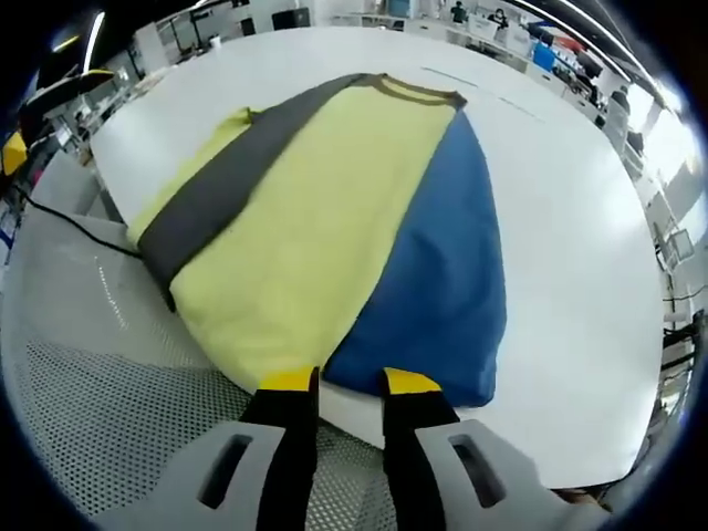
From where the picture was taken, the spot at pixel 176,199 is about 19 cm away.
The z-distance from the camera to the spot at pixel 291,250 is 16 cm.
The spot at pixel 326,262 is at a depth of 15 cm.
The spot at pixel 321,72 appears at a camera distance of 32 cm.
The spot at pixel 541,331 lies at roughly 13 cm from the camera.
